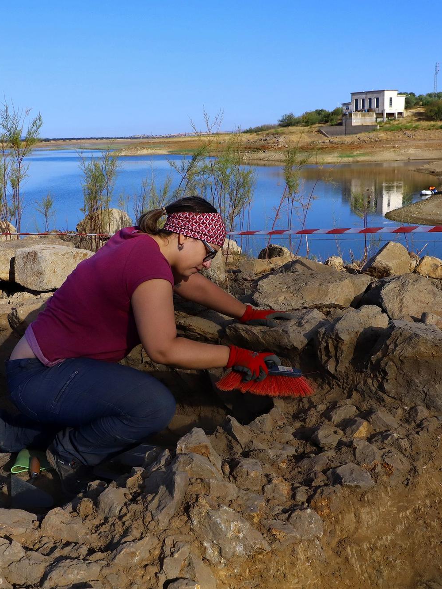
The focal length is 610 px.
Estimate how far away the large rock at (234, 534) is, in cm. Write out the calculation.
Edge pixels: (200, 498), (229, 559)
Physical size ≈ 20.6 cm
Size in pixels = √((229 - 200)² + (559 - 498)²) = 68 px
Distance from the camera = focal length × physical size / size in pixels = 610 × 20.6 / 68 = 184.8 cm
